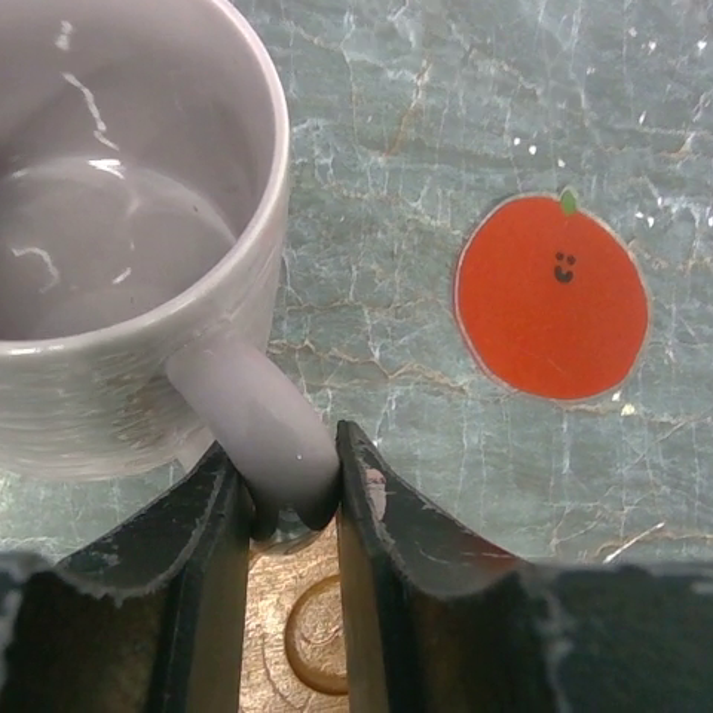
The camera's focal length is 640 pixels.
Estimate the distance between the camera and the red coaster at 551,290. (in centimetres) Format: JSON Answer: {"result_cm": 25}
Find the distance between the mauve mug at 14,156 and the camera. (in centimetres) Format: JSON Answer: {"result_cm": 17}
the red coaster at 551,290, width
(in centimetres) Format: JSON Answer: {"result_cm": 9}
